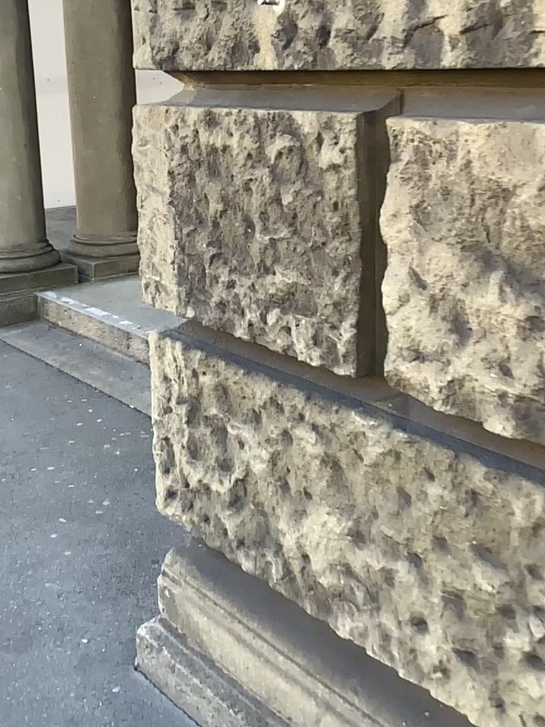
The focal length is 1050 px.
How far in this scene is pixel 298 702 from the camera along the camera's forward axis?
2.15 metres

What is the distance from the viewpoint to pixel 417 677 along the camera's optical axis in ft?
5.94

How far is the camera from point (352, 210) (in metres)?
1.77

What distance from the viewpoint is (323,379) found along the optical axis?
1.92 metres

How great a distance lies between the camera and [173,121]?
214 cm

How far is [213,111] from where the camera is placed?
6.65 ft

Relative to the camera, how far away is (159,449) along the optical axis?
2.39m

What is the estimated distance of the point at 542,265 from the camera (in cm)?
144

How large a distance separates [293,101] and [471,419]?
2.14 ft

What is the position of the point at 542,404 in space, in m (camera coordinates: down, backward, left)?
(0.06, -1.50, -0.37)

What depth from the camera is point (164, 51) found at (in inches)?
83.1

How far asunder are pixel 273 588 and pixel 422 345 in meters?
0.78

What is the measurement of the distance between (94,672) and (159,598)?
0.25m

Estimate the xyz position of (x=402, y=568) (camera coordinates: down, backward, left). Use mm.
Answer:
(344, -1828, -218)

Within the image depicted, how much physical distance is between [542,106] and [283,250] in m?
0.59

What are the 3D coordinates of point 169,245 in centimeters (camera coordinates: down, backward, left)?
(-25, -223, 22)
